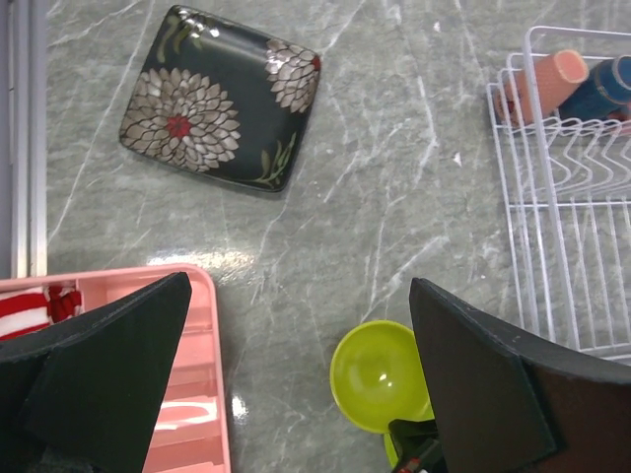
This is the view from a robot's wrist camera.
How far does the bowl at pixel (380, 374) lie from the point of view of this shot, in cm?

approximately 43.2 cm

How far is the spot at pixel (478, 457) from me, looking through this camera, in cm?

approximately 8.8 cm

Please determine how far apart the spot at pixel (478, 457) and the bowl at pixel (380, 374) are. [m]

approximately 0.361 m

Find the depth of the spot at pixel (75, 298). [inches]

approximately 14.6 in

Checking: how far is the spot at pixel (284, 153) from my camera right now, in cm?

approximately 45.5 cm

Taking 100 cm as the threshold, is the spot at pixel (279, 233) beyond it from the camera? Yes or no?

no

